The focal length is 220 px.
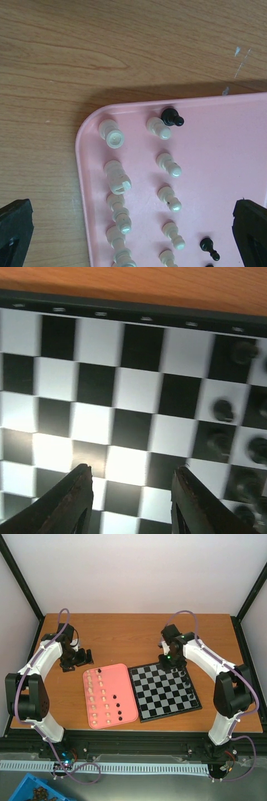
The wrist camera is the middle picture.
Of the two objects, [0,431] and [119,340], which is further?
[0,431]

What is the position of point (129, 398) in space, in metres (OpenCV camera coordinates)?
(-0.003, -0.001, 0.167)

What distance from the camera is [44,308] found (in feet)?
0.53

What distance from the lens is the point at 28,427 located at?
18.1 centimetres

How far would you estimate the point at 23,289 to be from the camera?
17.4cm

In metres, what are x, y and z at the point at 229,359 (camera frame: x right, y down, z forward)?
(0.067, -0.029, 0.154)

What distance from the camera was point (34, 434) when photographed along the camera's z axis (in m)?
0.18

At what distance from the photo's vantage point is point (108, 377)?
0.17 metres

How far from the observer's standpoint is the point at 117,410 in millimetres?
170

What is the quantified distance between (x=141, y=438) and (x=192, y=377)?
61 millimetres

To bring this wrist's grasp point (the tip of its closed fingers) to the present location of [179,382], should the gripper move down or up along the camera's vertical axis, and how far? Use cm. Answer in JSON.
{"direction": "up", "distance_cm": 4.7}

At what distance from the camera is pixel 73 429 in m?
0.18

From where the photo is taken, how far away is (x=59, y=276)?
169mm

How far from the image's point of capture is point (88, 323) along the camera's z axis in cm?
15.9

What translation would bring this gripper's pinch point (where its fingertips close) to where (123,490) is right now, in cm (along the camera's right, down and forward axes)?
(-0.9, 4.2, 8.9)

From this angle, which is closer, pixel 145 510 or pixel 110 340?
pixel 110 340

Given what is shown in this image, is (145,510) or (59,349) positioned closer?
(59,349)

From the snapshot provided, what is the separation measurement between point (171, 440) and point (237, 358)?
0.08m

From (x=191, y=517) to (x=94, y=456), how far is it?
4.91 inches

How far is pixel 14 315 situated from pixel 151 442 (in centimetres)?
14.4

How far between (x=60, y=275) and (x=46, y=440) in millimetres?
134

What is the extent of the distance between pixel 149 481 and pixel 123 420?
0.06m

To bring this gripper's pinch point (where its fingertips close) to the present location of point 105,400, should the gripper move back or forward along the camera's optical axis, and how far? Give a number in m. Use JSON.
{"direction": "forward", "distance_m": 0.074}

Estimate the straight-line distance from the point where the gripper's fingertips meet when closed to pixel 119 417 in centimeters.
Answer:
7.9

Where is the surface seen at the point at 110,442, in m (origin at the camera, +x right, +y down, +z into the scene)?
(-0.019, 0.034, 0.176)
